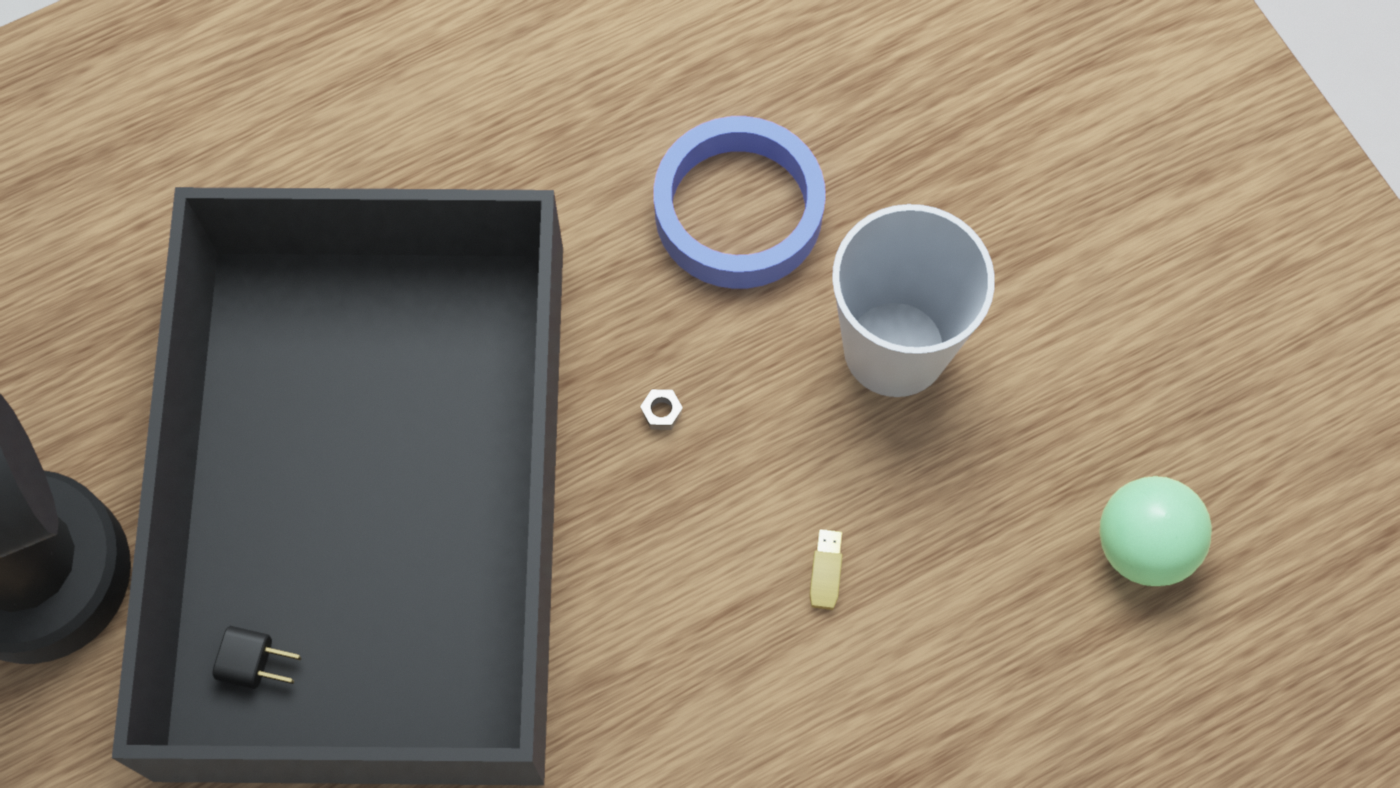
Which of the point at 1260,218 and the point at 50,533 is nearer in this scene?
the point at 50,533

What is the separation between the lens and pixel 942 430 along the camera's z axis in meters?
1.058

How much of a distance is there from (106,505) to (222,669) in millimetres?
121

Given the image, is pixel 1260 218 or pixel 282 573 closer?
pixel 282 573

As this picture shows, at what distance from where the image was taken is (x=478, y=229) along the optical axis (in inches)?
41.62

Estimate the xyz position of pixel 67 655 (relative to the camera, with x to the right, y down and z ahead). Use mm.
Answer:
(-329, 136, 1012)

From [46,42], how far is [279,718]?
432 millimetres

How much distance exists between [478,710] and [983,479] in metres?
0.295

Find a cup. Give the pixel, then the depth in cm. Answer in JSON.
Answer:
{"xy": [909, 295], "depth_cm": 107.0}

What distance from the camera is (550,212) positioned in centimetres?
102.0

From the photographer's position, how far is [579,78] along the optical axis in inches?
44.56

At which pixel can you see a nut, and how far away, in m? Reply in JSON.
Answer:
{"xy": [661, 398], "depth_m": 1.057}

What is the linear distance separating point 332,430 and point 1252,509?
1.634 feet

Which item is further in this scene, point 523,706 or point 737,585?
point 737,585

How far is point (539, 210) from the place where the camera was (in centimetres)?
103.4

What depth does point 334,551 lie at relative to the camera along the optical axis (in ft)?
3.386

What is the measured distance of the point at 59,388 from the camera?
1067 mm

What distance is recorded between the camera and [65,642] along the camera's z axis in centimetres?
99.5

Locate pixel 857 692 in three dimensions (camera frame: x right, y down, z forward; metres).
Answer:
(0.082, 0.155, 1.009)
